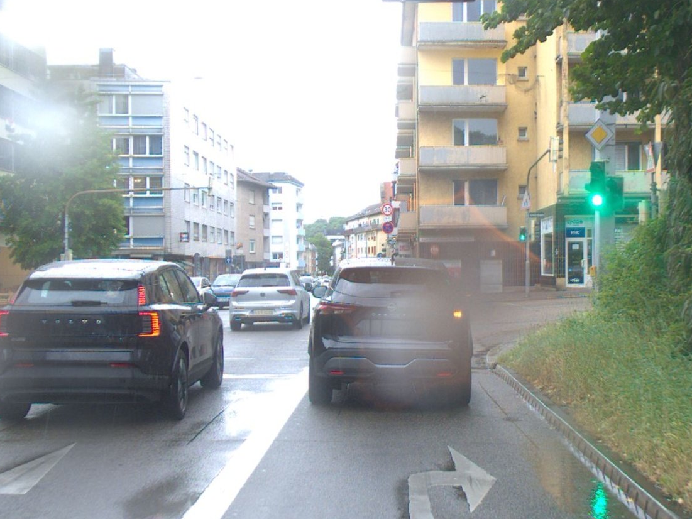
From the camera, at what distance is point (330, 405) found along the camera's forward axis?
1059cm

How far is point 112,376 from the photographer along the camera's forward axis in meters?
9.39

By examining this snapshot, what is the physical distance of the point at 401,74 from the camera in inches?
2322

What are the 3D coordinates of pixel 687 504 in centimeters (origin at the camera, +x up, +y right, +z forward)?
(-145, 212, 619)

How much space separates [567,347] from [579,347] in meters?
0.22

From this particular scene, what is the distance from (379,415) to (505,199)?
42.4m

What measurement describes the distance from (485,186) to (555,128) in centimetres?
716

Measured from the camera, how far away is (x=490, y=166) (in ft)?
167

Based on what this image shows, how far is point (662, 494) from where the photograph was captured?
263 inches

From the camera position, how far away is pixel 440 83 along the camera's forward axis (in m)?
52.1

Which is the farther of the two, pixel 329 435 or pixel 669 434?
pixel 329 435

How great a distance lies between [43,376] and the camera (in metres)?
9.36

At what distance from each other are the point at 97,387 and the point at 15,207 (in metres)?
51.8

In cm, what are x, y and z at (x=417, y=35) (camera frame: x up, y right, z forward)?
(395, 133, 1877)

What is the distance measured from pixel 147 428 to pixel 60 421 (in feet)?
2.59

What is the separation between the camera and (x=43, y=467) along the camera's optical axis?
8474 mm

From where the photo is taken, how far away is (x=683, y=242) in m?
10.3

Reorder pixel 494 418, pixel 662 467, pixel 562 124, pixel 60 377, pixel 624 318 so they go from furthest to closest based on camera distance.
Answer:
pixel 562 124
pixel 624 318
pixel 494 418
pixel 60 377
pixel 662 467

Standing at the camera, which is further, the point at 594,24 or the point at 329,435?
the point at 594,24

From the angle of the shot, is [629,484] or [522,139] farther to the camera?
[522,139]

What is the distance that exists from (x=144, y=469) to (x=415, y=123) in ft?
164

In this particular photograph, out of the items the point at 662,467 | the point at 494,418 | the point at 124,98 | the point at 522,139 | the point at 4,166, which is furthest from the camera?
the point at 124,98

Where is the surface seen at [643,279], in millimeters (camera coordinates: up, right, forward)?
(-237, 3756, 12595)
